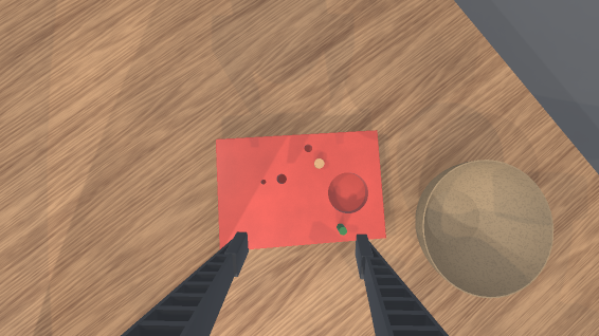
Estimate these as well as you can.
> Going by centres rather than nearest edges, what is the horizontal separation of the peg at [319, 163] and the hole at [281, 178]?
4 cm
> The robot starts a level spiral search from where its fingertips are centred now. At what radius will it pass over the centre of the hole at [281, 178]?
4 cm
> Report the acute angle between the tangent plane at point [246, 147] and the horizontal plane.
0°
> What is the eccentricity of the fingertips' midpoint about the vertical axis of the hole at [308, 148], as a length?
7 cm
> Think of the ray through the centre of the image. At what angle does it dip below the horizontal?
88°
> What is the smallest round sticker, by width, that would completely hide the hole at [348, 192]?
4 cm
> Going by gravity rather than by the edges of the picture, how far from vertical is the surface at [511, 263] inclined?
22°
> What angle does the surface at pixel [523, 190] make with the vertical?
13°
